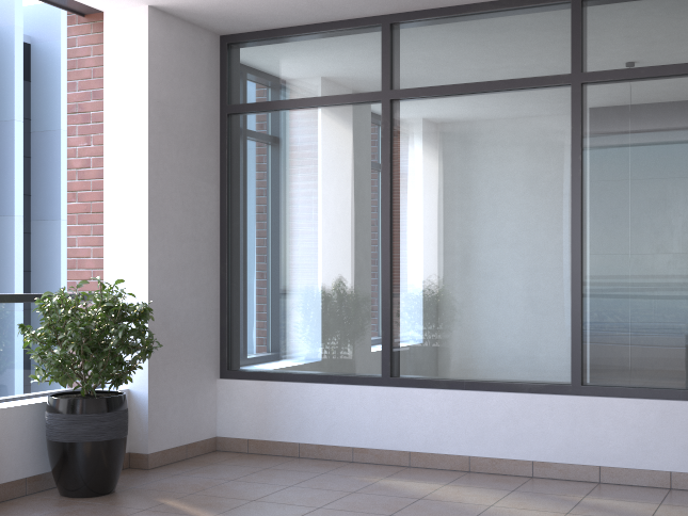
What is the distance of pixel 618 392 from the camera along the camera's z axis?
5411mm

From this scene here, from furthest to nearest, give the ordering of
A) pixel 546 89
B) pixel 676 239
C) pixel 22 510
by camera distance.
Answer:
pixel 546 89
pixel 676 239
pixel 22 510

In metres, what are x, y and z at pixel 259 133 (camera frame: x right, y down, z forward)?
(-0.58, -0.85, 6.58)

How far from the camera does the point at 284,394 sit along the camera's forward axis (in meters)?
6.37

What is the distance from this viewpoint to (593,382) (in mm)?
5501

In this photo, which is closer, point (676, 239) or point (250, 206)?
point (676, 239)

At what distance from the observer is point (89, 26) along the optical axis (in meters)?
6.22

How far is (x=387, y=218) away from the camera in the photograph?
20.0 feet

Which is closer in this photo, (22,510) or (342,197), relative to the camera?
(22,510)

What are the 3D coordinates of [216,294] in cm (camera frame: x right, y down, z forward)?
(-89, 26, 662)

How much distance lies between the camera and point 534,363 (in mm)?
5661

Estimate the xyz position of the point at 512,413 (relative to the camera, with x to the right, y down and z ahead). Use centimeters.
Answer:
(102, 94, 565)

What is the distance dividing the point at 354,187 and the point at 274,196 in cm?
61

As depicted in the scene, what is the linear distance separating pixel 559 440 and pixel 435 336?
101 cm

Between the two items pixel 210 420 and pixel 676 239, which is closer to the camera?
pixel 676 239

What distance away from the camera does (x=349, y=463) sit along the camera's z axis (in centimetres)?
609

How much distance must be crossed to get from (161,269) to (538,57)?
2.69m

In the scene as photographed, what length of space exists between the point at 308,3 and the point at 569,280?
2.34 metres

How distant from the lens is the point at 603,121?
552 centimetres

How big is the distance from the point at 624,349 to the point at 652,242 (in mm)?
638

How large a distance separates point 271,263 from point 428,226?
1.17 meters

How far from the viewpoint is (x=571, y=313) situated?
555cm

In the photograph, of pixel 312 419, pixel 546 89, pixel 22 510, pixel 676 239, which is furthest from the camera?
pixel 312 419
